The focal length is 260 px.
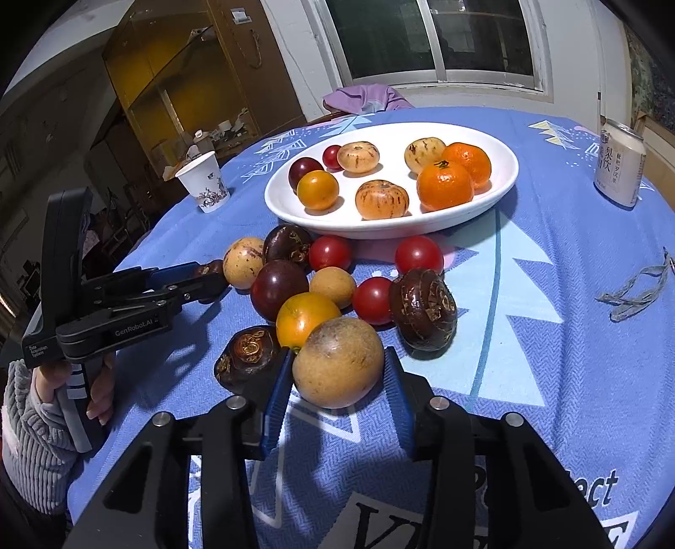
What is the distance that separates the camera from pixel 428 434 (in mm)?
65

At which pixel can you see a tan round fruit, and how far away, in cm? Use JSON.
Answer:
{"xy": [338, 368], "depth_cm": 10.0}

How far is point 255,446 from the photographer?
61 mm

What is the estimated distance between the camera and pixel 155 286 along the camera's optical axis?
7.71 inches

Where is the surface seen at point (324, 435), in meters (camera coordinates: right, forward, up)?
(-0.007, 0.114, -0.073)

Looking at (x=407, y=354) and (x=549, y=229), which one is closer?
(x=407, y=354)

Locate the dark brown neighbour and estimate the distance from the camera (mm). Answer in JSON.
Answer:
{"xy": [247, 356], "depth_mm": 134}

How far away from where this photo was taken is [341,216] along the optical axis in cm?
22.1

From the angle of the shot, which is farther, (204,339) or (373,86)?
(373,86)

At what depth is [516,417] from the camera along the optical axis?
0.062 m

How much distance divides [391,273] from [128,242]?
248.6 cm

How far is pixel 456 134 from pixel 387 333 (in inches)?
10.55

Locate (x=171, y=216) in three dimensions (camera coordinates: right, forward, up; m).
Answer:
(-0.319, 0.408, 0.137)

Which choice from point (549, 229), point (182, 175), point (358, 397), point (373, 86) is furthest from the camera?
point (373, 86)

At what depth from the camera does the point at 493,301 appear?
0.135m

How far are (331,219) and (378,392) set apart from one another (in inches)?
6.02

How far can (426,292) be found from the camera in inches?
4.52

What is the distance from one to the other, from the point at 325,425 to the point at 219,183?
1.222 ft

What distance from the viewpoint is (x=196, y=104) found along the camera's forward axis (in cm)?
127.3
